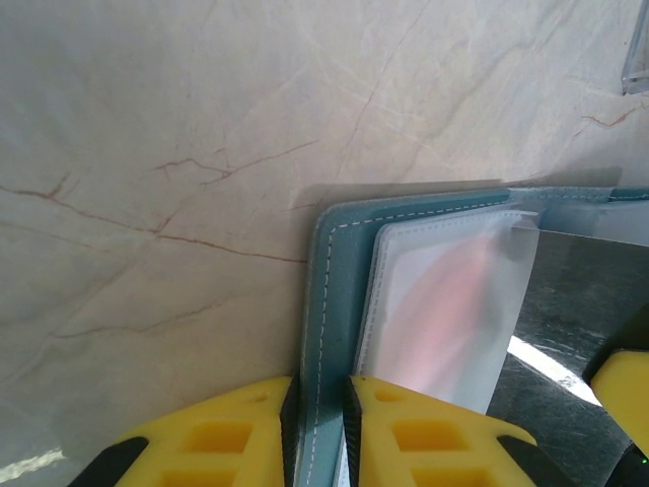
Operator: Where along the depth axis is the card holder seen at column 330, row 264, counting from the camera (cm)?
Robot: It's roughly 7.7 cm from the lens.
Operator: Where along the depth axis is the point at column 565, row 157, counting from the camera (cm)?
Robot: It's roughly 11.4 cm from the lens.
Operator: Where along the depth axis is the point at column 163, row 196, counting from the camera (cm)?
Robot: It's roughly 6.0 cm from the lens.
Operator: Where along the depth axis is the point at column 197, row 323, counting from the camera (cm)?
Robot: It's roughly 7.2 cm from the lens.
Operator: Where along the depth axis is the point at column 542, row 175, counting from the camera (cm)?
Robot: It's roughly 11.1 cm from the lens.
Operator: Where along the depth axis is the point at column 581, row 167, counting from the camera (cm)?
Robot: It's roughly 12.1 cm from the lens.
